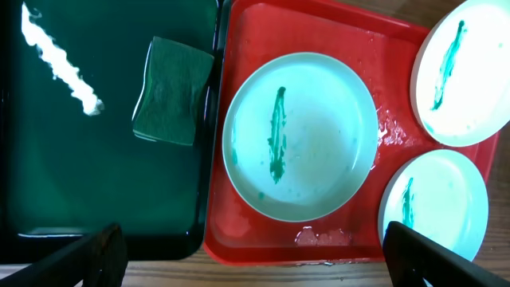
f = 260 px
hey which is further back, the plate at <300, 128> or the sponge The plate is farther.
i wonder if the sponge is wider than 9 cm
(Y/N) N
What's the real length of the sponge, longest dimension? I'd guess 8.6 cm.
